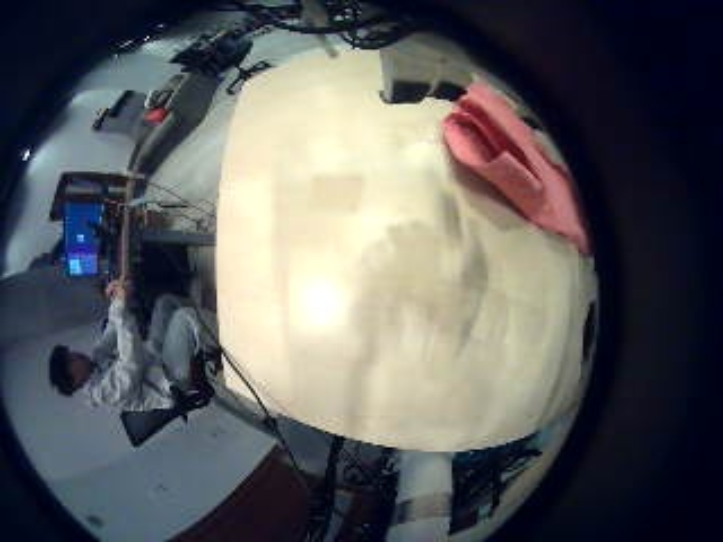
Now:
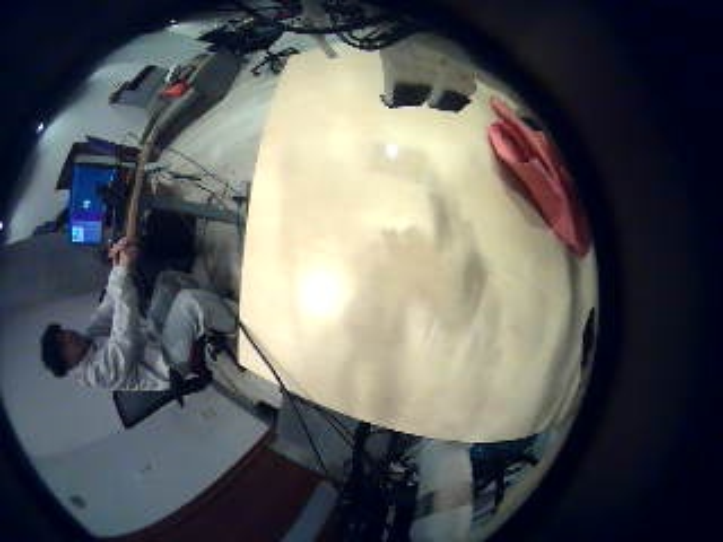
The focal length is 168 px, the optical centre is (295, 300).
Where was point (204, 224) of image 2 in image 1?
[195, 250]
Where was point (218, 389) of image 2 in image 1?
[221, 405]
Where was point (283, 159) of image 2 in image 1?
[237, 203]
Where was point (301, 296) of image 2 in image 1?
[263, 328]
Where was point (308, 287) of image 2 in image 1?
[267, 320]
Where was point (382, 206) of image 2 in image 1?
[320, 243]
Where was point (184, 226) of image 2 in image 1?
[176, 251]
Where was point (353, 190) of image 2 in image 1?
[294, 230]
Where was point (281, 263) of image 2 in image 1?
[244, 299]
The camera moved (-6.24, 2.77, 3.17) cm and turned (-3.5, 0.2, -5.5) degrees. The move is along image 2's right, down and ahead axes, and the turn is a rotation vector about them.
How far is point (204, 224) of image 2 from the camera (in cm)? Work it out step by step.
In image 1: (195, 250)
Lens distortion: too large to triangulate
Depth ≈ 147.3 cm
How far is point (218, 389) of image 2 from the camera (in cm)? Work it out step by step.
In image 1: (221, 405)
Lens distortion: too large to triangulate
Depth ≈ 162.7 cm
